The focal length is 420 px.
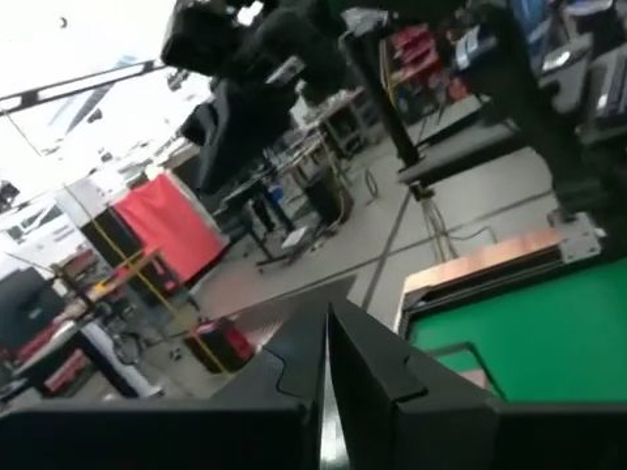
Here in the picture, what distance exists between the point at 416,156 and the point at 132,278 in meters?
3.29

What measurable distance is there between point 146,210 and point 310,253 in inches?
80.13

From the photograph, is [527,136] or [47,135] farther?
[47,135]

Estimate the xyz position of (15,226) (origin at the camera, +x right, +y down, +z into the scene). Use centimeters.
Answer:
(-287.1, -8.3, 386.2)

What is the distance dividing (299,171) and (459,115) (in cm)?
376.7

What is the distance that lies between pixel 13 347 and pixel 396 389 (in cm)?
326.4

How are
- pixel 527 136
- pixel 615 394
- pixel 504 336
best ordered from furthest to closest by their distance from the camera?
pixel 504 336 → pixel 527 136 → pixel 615 394

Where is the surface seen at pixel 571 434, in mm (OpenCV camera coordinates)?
(21, 17, 36)

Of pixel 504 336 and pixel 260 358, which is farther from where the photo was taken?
pixel 504 336

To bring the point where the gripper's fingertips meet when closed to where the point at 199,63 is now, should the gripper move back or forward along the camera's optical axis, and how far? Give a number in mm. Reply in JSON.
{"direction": "forward", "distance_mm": 201}

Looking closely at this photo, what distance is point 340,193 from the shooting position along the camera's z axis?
183.21 inches

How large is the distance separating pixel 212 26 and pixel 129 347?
350.7cm

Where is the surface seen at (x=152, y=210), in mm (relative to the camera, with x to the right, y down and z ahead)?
(-1916, -287, 4899)

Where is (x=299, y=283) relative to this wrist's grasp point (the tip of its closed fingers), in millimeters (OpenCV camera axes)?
(-133, 421, 3700)

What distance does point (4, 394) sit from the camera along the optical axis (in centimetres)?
274.4

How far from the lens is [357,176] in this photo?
5.44 meters

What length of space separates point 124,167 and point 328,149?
2.41 m

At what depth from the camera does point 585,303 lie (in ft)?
2.02

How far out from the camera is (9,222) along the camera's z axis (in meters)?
3.83

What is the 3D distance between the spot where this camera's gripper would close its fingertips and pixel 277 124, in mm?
226

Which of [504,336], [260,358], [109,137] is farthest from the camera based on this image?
[109,137]

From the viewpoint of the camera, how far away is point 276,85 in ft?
0.94

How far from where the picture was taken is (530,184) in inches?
117.37

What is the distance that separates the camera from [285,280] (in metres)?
4.10

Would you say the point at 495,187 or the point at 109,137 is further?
the point at 109,137

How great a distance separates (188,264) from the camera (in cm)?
499.2

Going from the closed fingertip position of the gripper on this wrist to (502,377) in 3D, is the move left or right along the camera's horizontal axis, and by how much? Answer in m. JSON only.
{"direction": "right", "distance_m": 0.253}
